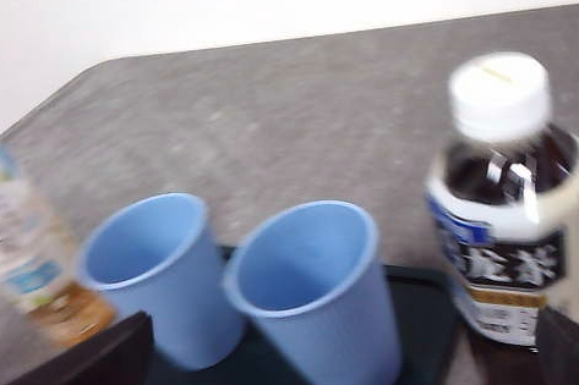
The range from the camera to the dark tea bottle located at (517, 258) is 0.193 metres.
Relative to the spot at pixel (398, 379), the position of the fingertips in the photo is higher.
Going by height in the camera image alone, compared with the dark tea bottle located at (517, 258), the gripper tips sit lower.
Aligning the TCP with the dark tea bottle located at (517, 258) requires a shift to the right.
